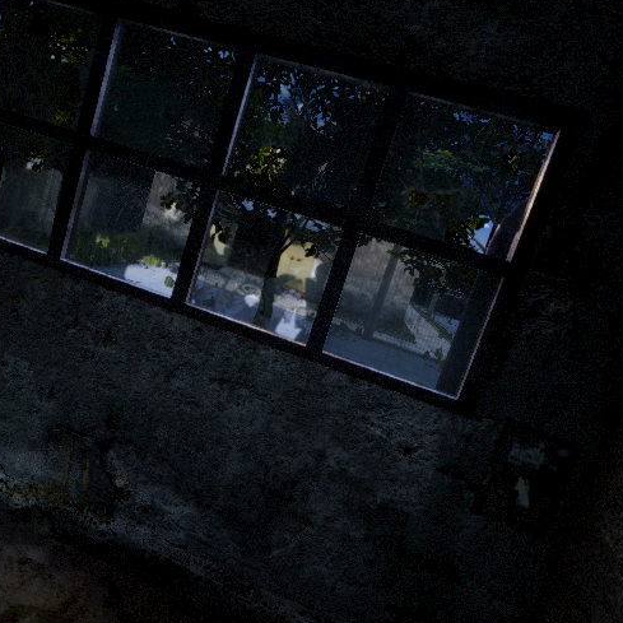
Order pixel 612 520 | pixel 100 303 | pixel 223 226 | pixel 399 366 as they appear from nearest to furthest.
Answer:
pixel 612 520, pixel 100 303, pixel 399 366, pixel 223 226

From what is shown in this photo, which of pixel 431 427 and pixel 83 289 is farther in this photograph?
pixel 83 289

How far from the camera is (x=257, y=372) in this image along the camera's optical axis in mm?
3607

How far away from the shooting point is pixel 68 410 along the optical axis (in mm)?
3900

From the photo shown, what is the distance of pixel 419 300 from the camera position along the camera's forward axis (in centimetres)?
5583

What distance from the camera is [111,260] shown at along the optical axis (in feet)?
57.4

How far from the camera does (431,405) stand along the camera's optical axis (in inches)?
136

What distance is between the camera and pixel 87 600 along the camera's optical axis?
12.0 ft

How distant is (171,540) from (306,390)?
1.99 metres

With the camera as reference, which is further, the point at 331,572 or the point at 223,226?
the point at 223,226

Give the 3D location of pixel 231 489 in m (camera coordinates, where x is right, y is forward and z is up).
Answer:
(-0.74, 3.78, -1.62)

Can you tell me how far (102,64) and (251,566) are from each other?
4754 millimetres

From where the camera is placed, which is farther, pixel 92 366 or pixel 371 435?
pixel 92 366

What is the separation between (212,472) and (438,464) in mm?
1995

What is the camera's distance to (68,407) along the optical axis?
12.8ft

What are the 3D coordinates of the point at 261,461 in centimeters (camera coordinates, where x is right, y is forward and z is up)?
(-45, 371, -133)

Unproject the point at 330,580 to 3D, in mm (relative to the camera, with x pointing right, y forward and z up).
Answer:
(161, 3770, -2373)

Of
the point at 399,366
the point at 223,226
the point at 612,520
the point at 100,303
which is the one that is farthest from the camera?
the point at 223,226

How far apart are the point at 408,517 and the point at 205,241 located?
2.97 metres

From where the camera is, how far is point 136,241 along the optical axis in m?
27.2

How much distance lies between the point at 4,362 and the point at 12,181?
60.8 feet

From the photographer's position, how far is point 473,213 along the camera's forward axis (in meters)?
8.38

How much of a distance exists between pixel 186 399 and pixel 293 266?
901 inches
